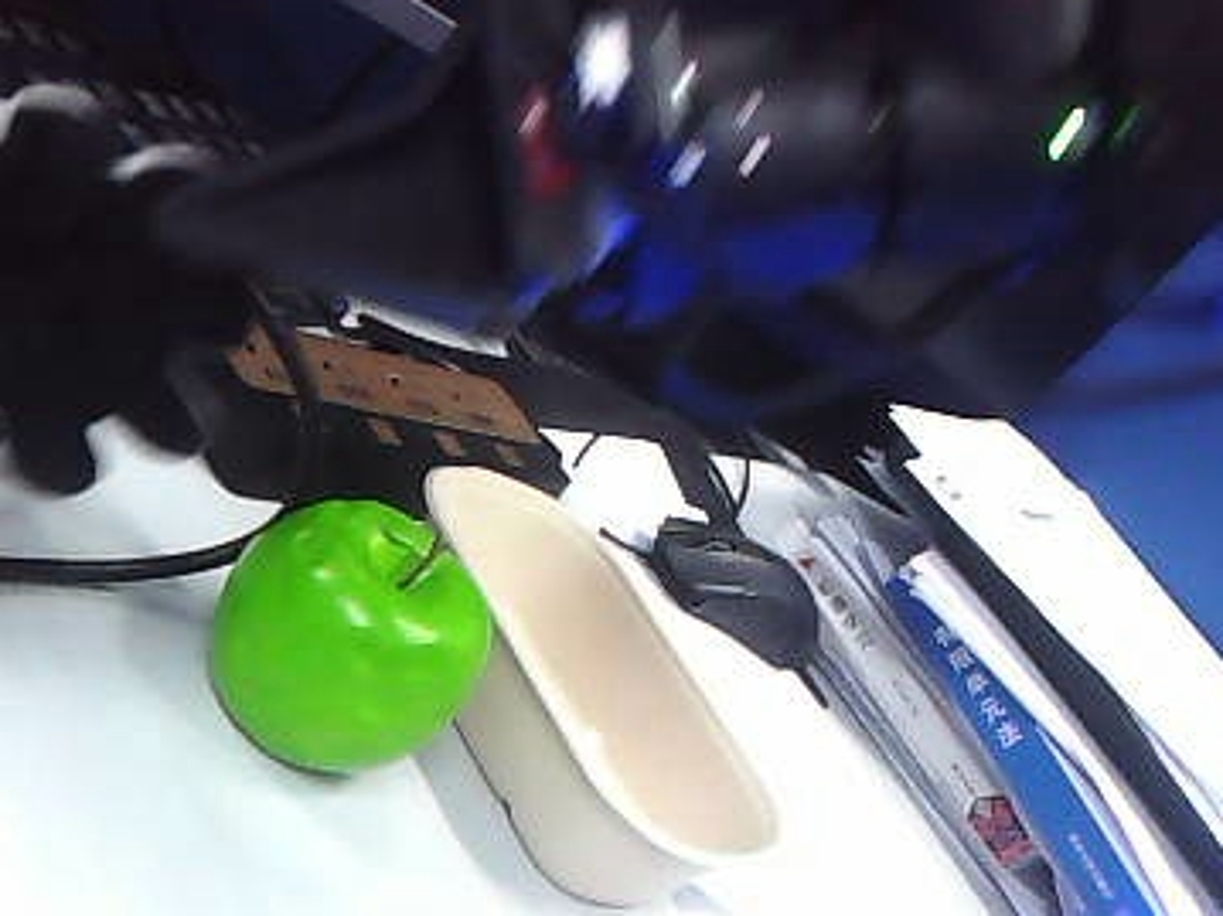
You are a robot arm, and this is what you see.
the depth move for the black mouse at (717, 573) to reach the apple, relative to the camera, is closer
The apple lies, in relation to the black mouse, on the left side of it in the image.
